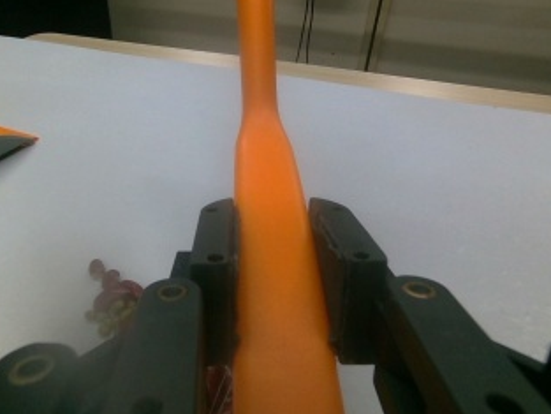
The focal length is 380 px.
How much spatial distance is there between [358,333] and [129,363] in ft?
0.149

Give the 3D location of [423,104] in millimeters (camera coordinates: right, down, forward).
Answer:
(126, -88, 342)

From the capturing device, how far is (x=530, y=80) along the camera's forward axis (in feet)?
4.240

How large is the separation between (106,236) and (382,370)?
0.534 feet

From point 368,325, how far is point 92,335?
0.397ft

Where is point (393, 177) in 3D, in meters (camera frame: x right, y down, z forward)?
(0.075, -0.019, 0.254)

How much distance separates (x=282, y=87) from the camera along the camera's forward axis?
359mm

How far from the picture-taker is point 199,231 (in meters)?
0.088

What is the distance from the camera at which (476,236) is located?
21.4cm

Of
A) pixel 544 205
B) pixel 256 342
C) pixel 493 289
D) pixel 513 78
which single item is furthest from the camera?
pixel 513 78

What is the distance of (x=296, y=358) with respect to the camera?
0.073 metres

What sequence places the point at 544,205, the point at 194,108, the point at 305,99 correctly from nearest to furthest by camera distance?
the point at 544,205, the point at 194,108, the point at 305,99

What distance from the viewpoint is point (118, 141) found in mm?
268

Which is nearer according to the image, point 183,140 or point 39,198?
point 39,198

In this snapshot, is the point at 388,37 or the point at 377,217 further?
the point at 388,37

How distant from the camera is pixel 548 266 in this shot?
200mm

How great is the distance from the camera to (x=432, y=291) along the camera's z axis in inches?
2.83

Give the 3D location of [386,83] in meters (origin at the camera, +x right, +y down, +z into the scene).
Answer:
(0.120, -0.135, 0.431)

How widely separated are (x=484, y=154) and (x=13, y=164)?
0.324 m

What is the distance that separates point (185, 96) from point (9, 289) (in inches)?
8.78

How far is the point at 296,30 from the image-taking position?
1.346 m

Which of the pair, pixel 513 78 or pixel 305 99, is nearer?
pixel 305 99

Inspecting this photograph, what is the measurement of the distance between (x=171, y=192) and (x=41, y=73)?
255 mm
